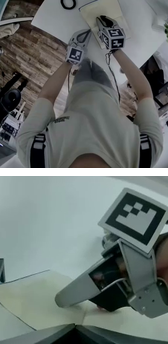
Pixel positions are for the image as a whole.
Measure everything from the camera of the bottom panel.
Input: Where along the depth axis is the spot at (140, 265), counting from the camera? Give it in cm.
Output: 11 cm
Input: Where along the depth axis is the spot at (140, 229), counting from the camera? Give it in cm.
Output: 11 cm
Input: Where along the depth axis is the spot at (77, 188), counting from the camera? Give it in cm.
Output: 52 cm
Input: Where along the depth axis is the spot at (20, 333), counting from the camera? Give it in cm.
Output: 14 cm
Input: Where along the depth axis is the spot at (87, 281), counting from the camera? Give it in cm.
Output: 13 cm
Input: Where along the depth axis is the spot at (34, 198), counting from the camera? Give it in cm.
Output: 47 cm
